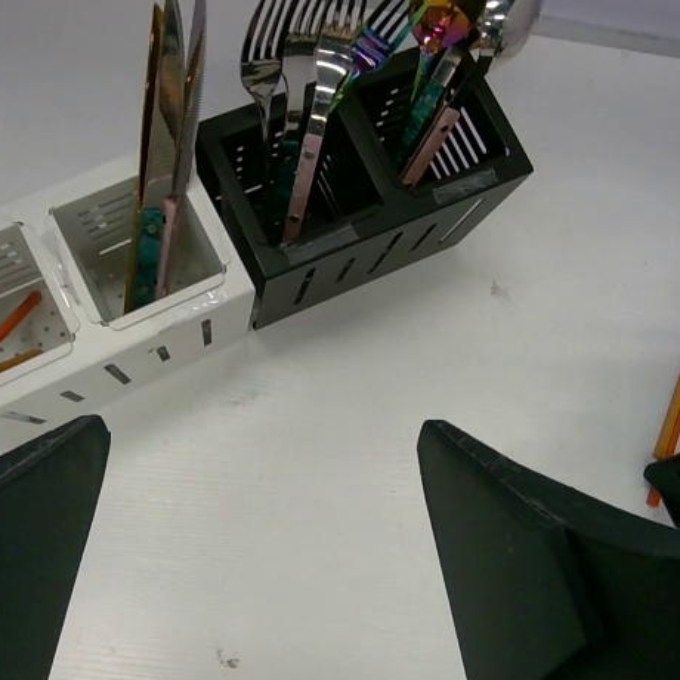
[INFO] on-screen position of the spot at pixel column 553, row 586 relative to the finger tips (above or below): below
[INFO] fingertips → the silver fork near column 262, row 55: 25.2 centimeters
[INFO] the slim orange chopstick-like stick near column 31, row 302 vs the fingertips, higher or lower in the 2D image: higher
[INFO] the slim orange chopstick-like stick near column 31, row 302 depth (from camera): 39.8 centimeters
